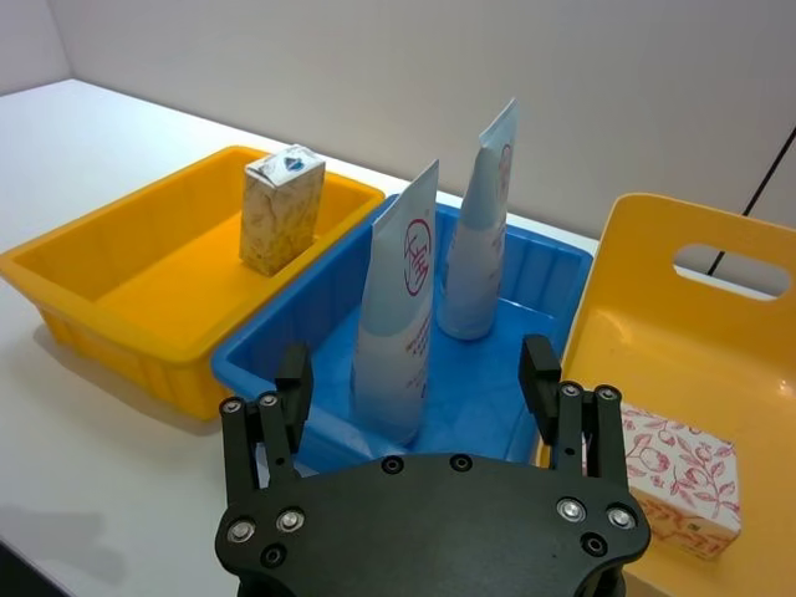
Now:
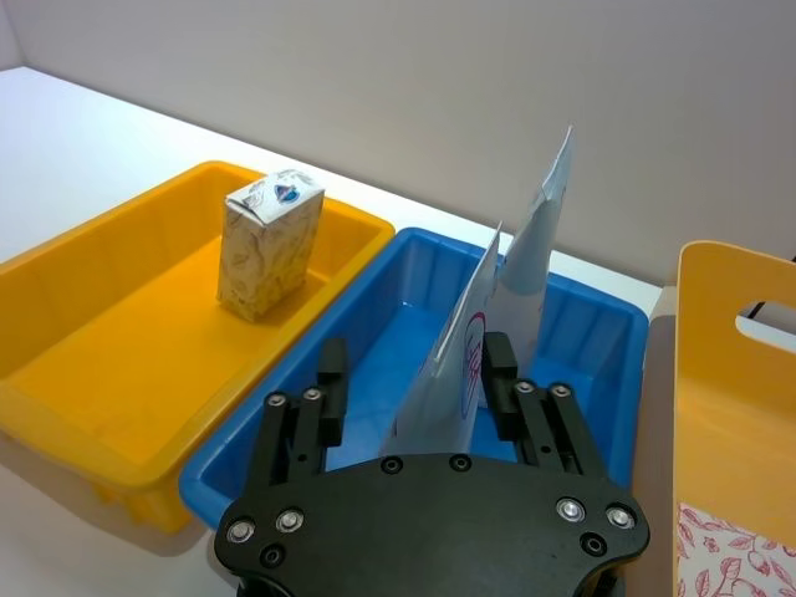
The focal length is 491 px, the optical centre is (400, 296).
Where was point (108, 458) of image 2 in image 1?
[161, 346]
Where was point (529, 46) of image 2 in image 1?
[500, 41]
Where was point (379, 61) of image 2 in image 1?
[375, 59]
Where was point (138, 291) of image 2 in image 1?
[174, 252]
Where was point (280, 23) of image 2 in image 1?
[289, 30]
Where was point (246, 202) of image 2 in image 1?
[261, 169]
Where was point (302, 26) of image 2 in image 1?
[308, 32]
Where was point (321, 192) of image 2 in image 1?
[322, 163]
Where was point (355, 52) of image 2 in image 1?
[353, 53]
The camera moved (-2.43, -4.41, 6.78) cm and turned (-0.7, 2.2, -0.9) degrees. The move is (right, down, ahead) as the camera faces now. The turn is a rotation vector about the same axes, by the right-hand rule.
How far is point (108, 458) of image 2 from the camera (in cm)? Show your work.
Match in image 1: (161, 346)
Lens distortion: small
Without the rotation = (161, 346) rotated by (0.7, -2.2, 0.9) degrees = (137, 337)
Parallax in y = 337 − 458 = -121 px
Pixels from centre = 337 − 296 = 41 px
Depth = (focal length × move down − pixels from centre × move ahead) / parallax = (491 × (-4.41) − 41 × 6.78) / (-121) = (-2165.31 − 277.98) / (-121) = -2443.29 / (-121) = 20.2 cm
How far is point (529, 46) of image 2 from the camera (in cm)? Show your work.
Match in image 1: (500, 41)
Lens distortion: small
Without the rotation = (500, 41) rotated by (0.7, -2.2, 0.9) degrees = (485, 37)
Parallax in x = 485 − 529 = -44 px
Pixels from centre = 485 − 400 = 85 px
Depth = (focal length × move right − pixels from centre × move ahead) / parallax = (491 × (-2.43) − 85 × 6.78) / (-44) = (-1193.13 − 576.3) / (-44) = -1769.43 / (-44) = 40.2 cm
